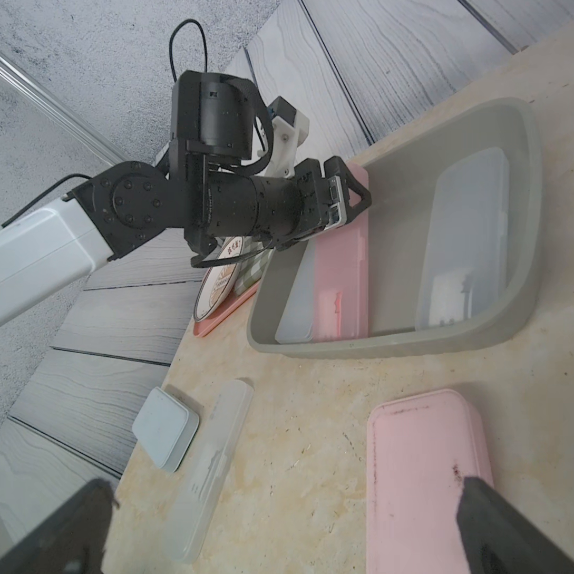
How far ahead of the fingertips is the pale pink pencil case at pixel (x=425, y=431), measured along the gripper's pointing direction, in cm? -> Approximately 13.0 centimeters
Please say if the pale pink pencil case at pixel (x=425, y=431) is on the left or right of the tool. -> Right
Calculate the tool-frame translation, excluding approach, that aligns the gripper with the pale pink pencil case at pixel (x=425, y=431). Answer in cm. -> Right 10.2 centimeters, down 12.5 centimeters
